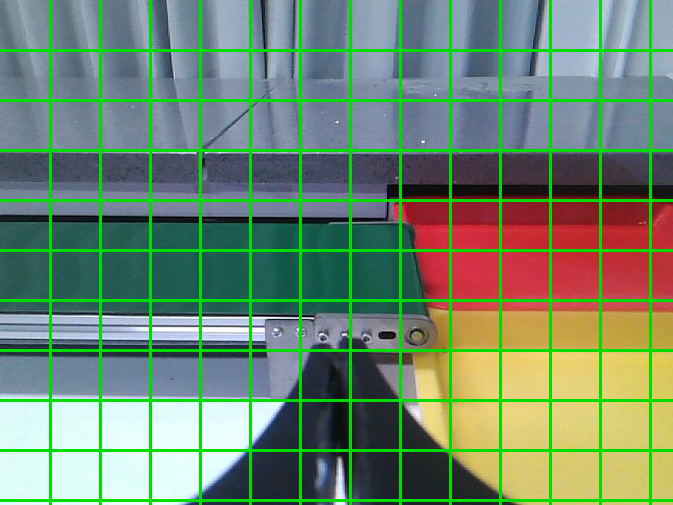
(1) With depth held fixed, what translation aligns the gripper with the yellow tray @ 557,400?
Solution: Right 151 millimeters; down 159 millimeters.
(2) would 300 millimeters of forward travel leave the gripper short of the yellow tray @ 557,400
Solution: No.
